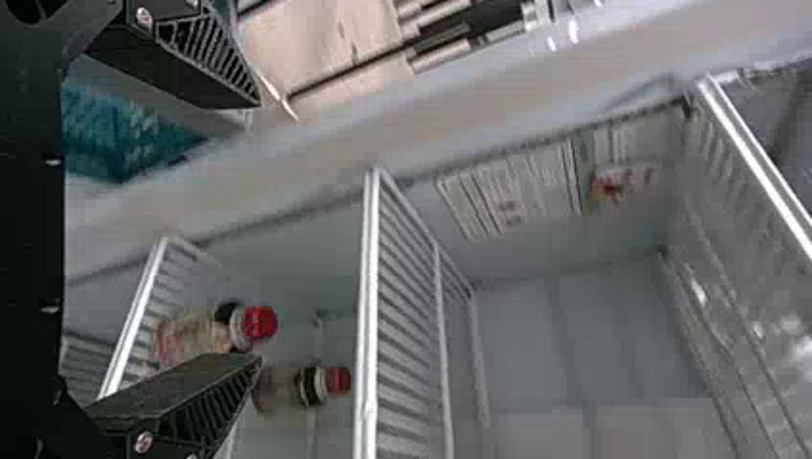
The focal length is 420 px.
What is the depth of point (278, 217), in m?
0.48
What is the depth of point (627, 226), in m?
0.53
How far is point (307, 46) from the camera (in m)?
1.62
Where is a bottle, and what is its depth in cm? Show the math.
Location: (303, 387)
Opposite edges: (301, 368), (301, 406)
Span in pixels = 406 − 368 = 38 px
True span ≈ 4.6 cm
Depth = focal length × true span ÷ span in pixels = 420 × 4.6 ÷ 38 = 50.8 cm
